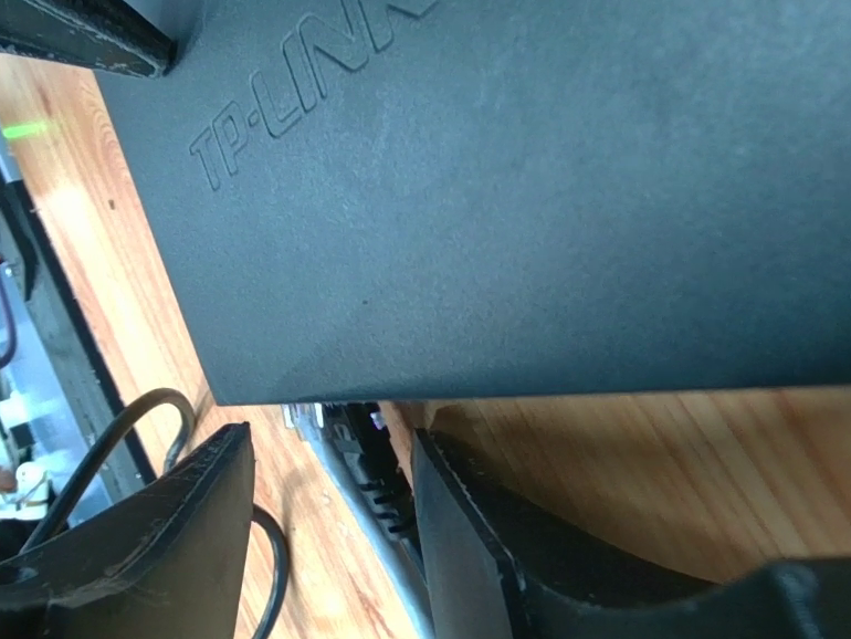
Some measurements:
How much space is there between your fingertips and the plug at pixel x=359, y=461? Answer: 0.2 inches.
